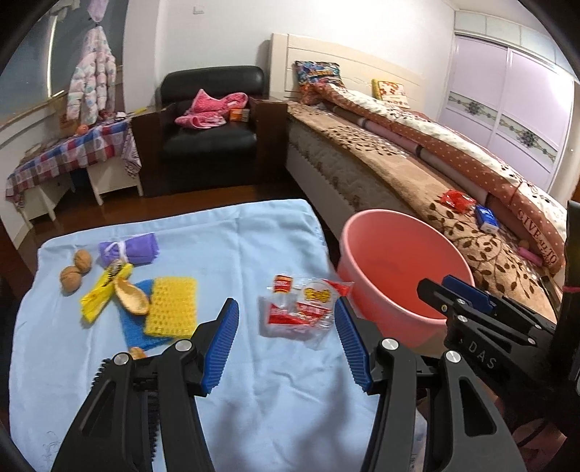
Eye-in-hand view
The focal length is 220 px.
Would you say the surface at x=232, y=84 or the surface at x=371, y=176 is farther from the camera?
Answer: the surface at x=232, y=84
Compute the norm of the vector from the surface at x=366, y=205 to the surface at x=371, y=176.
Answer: They're about 10.2 cm apart.
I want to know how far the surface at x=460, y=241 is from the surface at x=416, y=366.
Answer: About 47.1 cm, straight-line.
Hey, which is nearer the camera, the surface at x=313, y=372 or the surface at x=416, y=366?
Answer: Going with the surface at x=416, y=366.
